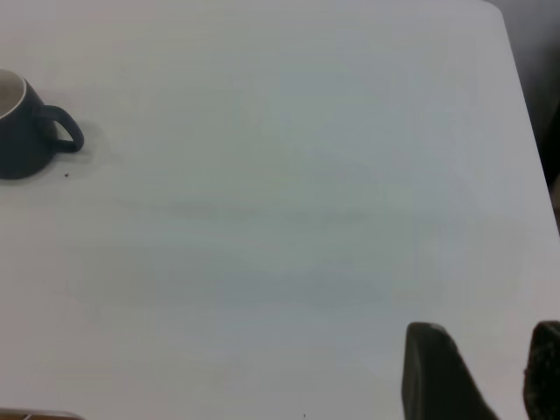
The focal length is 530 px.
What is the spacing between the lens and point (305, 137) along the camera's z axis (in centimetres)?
60.4

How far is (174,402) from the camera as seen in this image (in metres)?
0.449

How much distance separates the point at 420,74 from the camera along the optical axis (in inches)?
25.89

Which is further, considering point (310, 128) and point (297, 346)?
point (310, 128)

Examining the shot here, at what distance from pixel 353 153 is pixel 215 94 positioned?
0.181m

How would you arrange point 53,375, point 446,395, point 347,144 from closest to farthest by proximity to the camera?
point 446,395
point 53,375
point 347,144

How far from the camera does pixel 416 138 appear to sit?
60.3 cm

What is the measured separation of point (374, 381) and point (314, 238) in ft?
0.487

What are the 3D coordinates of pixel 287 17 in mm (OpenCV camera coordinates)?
(16, -263, 714)

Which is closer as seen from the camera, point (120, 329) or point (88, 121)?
point (120, 329)

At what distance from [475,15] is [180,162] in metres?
0.446

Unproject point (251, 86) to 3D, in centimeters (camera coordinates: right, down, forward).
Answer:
(-2.9, -15.6, 64.7)

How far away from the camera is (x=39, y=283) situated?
0.507 metres

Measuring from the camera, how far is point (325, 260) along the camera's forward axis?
52.0cm

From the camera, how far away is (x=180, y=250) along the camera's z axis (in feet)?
1.724

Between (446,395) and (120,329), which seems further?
(120,329)

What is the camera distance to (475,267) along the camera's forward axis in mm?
517

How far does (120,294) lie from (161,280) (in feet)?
0.129

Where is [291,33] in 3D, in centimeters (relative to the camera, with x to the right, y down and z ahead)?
(2.2, -23.6, 69.8)

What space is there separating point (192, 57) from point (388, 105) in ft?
0.824

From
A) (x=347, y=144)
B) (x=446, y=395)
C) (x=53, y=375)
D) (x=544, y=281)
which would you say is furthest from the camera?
(x=347, y=144)

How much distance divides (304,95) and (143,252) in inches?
10.60

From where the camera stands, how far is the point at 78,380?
45.9 centimetres
